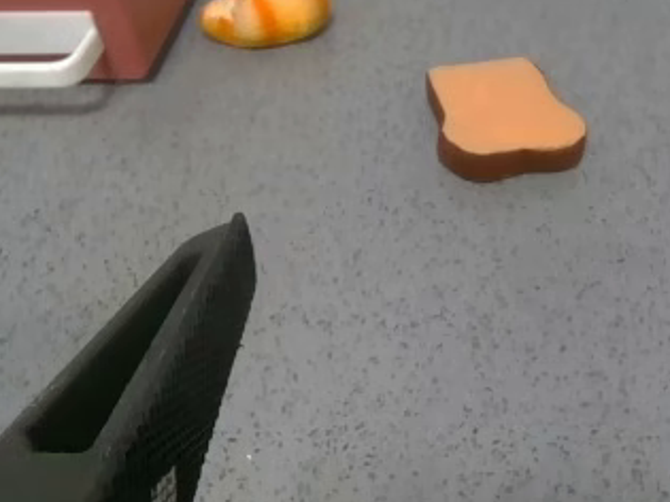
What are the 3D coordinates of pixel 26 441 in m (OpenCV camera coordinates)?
(-0.033, 0.021, 0.081)

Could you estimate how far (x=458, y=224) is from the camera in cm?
41.0

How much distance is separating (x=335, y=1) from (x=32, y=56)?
0.822 feet

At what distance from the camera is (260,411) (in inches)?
13.06

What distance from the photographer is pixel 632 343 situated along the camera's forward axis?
13.14 inches

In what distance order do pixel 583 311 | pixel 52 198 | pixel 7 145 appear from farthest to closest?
pixel 7 145
pixel 52 198
pixel 583 311

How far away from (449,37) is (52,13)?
0.965 ft

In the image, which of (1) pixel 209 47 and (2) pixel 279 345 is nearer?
(2) pixel 279 345

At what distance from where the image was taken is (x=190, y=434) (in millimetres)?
98

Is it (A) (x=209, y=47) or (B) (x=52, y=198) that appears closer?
(B) (x=52, y=198)

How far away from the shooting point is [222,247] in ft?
0.371

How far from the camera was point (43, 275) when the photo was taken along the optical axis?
0.415 m

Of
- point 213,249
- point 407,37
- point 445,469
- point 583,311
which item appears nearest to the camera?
point 213,249

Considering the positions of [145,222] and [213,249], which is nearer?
[213,249]

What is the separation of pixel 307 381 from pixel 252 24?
13.03 inches

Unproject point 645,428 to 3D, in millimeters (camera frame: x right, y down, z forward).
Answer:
(144, 82, 299)

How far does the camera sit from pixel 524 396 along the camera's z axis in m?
0.320

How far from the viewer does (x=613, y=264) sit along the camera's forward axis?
0.374 metres

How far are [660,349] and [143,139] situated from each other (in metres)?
0.363

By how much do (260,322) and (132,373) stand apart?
0.915 ft

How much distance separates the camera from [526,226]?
1.322ft

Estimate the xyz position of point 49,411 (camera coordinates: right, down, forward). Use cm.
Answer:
(-3.2, 1.9, 8.6)

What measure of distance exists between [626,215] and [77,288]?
0.319 meters
